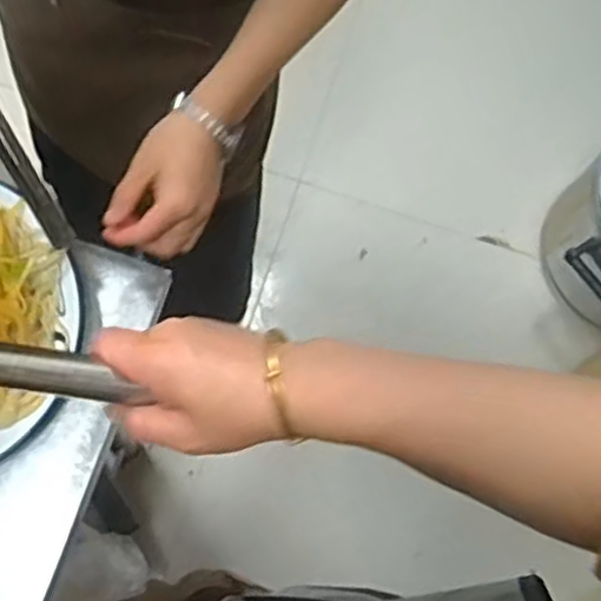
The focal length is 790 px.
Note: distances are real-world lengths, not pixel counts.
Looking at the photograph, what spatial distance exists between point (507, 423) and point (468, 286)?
4.069 feet

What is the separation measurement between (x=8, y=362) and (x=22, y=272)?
23.9 cm

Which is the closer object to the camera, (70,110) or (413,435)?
(413,435)

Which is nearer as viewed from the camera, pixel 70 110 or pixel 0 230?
pixel 0 230

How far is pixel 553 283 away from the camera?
62.57 inches

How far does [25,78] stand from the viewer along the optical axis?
3.048 feet

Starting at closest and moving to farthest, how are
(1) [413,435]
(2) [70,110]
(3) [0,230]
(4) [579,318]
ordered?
(1) [413,435], (3) [0,230], (2) [70,110], (4) [579,318]

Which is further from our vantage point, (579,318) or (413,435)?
(579,318)

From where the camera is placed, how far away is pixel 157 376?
1.308 feet

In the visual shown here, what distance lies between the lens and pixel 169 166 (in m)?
0.559

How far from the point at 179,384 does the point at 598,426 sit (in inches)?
7.94

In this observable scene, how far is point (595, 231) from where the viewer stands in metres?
1.379

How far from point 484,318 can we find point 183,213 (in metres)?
1.141

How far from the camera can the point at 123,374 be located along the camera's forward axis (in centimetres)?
40.6

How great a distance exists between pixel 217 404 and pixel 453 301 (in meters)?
1.264

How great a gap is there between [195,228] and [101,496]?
2.101ft

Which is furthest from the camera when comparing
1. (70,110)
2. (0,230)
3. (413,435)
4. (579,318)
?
(579,318)

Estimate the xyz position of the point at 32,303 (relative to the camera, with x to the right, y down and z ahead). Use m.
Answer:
(-0.213, 0.002, 0.611)

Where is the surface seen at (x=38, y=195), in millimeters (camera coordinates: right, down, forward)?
(-201, -81, 587)

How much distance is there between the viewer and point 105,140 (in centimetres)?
97.0

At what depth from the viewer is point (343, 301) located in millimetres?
1617

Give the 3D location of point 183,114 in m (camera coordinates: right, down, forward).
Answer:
(-0.085, -0.134, 0.560)

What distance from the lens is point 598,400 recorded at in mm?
395
